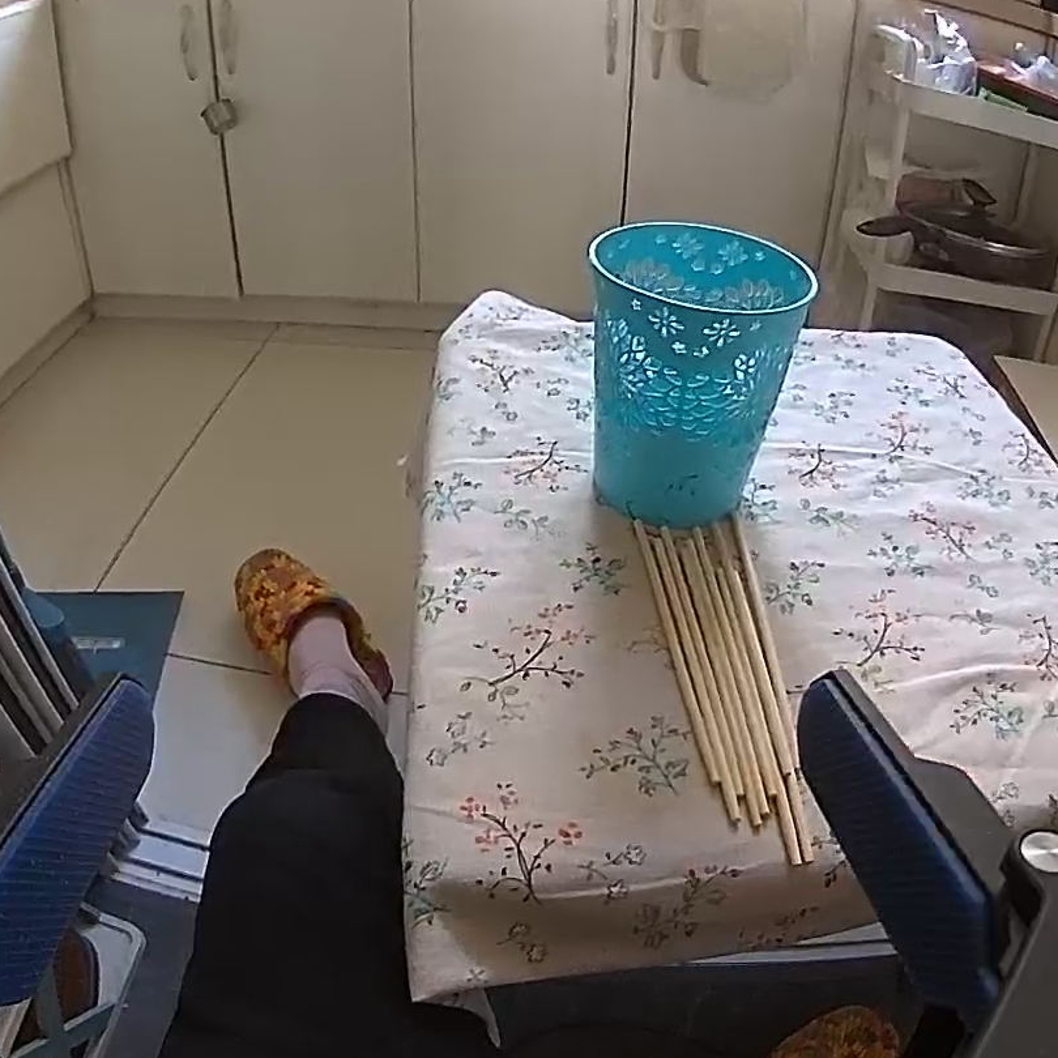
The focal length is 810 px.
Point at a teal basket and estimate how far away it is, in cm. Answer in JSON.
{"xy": [696, 314], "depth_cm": 39.2}
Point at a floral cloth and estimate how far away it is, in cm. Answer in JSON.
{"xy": [929, 550], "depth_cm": 46.3}
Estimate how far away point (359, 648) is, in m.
0.892
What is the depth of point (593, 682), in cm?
39.1
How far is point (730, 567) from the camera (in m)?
0.452
